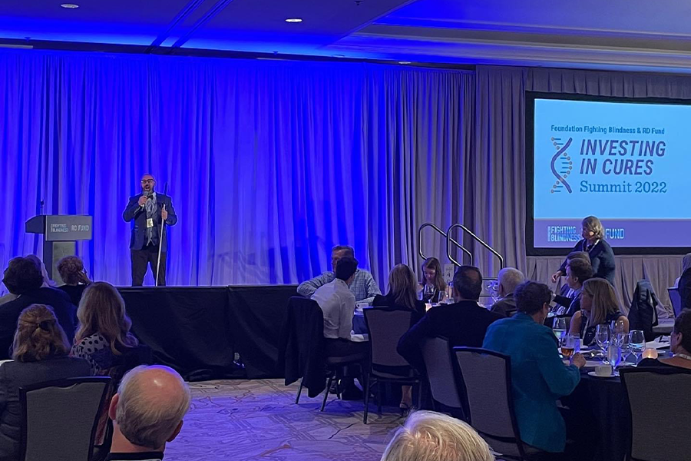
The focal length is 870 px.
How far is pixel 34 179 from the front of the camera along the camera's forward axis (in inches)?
382

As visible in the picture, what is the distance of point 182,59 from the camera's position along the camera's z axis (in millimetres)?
10312

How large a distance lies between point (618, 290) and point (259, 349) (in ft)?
18.7

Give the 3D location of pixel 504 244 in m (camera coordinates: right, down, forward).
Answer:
(2.06, 0.18, 11.25)

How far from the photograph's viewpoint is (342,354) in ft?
21.3

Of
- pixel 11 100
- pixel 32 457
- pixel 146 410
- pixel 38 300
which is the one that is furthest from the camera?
pixel 11 100

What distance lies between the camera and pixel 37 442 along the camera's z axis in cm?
369

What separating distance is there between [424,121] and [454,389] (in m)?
6.62

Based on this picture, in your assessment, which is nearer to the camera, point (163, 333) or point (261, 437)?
point (261, 437)

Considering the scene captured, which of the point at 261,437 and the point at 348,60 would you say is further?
the point at 348,60

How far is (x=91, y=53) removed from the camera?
32.5 ft

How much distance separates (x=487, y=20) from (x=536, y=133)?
78.0 inches

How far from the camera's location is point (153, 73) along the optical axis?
1018 cm

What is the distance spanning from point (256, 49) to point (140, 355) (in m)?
6.15

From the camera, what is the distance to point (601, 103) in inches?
458

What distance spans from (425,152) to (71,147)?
14.0 ft

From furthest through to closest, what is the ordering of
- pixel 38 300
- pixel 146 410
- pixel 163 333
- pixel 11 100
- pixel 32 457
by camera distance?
pixel 11 100 > pixel 163 333 > pixel 38 300 > pixel 32 457 > pixel 146 410

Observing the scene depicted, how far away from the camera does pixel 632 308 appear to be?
6469 millimetres

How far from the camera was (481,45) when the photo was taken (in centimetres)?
1048

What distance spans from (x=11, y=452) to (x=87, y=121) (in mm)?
6570

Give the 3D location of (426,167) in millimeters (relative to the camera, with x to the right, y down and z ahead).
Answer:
(1022, -799, 10992)

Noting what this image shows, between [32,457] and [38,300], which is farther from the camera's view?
[38,300]

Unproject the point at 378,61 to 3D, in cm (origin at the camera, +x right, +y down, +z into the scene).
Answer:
(41, -211, 1090)
